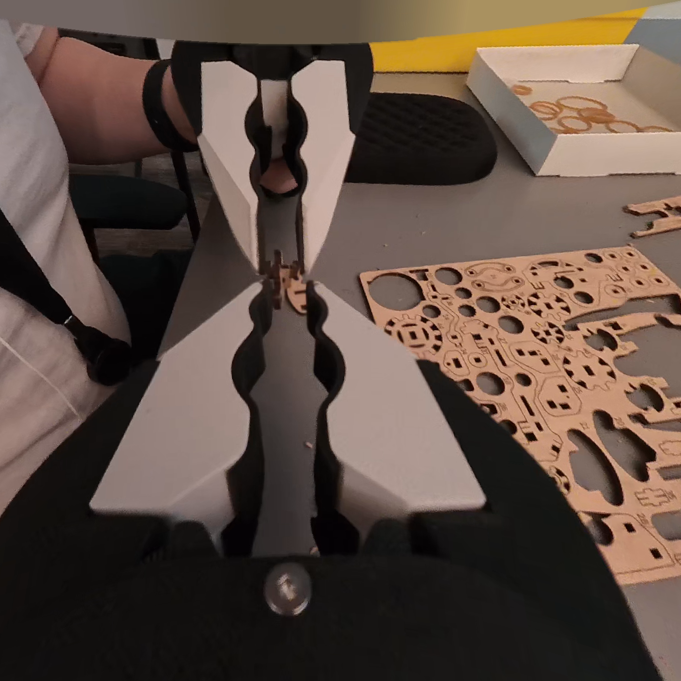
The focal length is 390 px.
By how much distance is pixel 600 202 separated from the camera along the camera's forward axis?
11.95 inches

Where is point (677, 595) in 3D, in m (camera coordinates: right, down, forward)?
(0.116, 0.088, 0.159)

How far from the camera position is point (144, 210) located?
426mm

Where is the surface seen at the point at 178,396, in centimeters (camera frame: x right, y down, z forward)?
(-3.6, 1.2, 8.2)

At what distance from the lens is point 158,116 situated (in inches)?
10.61

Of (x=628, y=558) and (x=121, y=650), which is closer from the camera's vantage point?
(x=121, y=650)

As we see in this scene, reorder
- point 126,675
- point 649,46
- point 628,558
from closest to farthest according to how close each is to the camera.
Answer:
point 126,675
point 628,558
point 649,46

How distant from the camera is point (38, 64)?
26.3 cm

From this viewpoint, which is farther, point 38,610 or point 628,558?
point 628,558

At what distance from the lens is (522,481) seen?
7.3cm

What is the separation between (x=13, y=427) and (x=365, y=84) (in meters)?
0.24

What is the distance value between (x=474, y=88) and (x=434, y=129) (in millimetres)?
136

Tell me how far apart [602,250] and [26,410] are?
35.2cm

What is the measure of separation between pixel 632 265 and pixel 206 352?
27.1cm

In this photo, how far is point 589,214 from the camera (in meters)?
0.29

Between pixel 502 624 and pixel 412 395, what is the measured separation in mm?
43

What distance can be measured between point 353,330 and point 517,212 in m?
0.24

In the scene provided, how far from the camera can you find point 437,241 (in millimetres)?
264

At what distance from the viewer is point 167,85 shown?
0.26 meters

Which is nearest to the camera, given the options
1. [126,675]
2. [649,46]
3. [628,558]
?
[126,675]

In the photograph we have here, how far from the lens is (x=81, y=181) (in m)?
0.43

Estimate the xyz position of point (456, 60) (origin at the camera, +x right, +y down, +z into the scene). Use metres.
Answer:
(0.124, -0.310, 0.427)

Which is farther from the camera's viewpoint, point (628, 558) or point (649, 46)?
point (649, 46)
